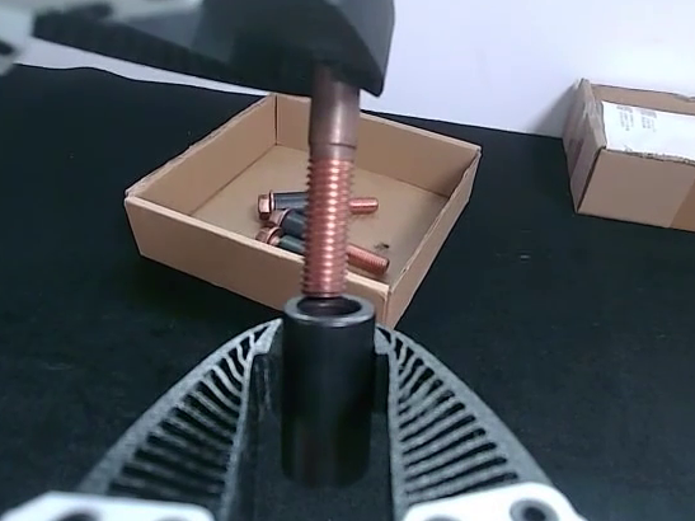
1. How far into the scene is the black sleeve at 325,389, counting from the camera in centimeters?
That's 11.7 cm.
2. How far is point 499,268 from where the picture was taken in centimeters?
About 34.8 cm.
3. Report the point-to-point distance between the black sleeve at 325,389 and point 658,108. Give it in centimeters.
About 41.1 cm, straight-line.
4. From this vantage point, how far off is point 513,140 in centimeters?
Close to 47.4 cm.
5. Does point 582,428 appear closer to the camera than point 607,61 in this picture? (yes/no)
Yes.
6. Point 275,466 closer than point 658,108? (yes/no)
Yes.
7. distance from camera to point 114,182 in centimeters?
Estimated at 39.5 cm.
8. Measure the straight-line distance from point 499,268 to point 275,466. Give it in centimeters.
18.4 cm
